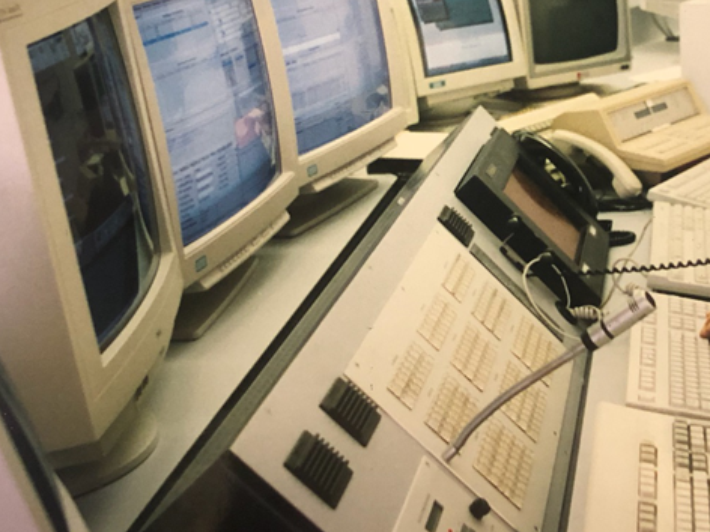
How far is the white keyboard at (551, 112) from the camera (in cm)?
215.0
